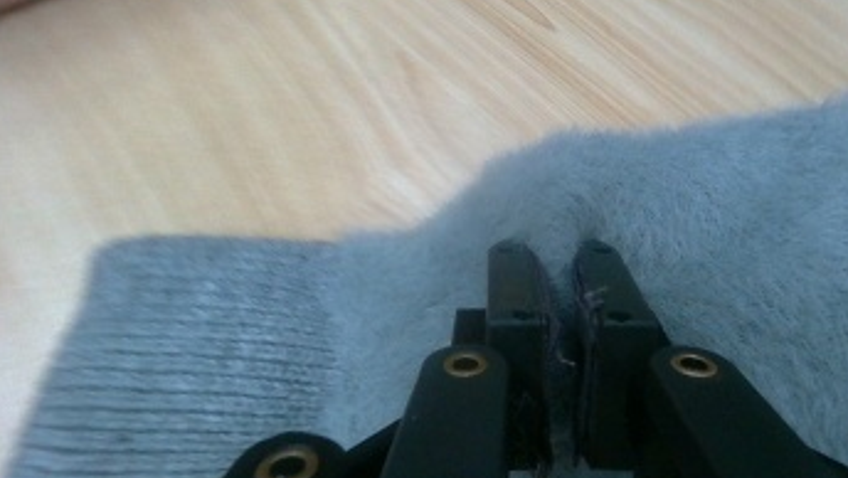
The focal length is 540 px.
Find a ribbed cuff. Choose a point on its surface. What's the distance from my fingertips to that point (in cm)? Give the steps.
Where the fingertips would meet: pixel (537, 289), depth ≈ 11.2 cm
Ribbed cuff: pixel (159, 383), depth ≈ 12.3 cm
Ahead = object depth − fingertip depth = 12.3 − 11.2 = 1.1 cm
Right of the fingertips ≈ -8.7 cm
Down from the fingertips ≈ 2.2 cm
Straight-line distance = √(ahead² + right² + down²) = √(1.1² + (-8.7)² + 2.2²) = 9.0 cm
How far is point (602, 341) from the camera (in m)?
0.08
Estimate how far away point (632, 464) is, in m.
0.08
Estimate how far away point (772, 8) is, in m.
0.23
